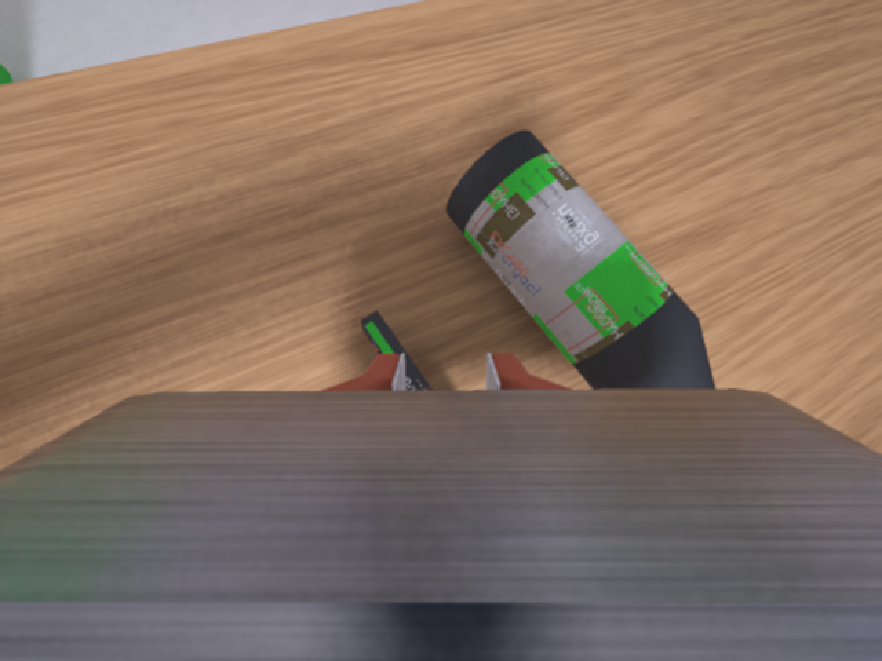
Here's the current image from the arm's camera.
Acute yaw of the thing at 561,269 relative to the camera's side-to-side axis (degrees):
51 degrees
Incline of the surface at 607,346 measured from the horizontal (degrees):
54 degrees
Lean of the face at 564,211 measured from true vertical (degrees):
85 degrees
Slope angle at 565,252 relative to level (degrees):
28 degrees
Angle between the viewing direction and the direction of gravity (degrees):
18 degrees
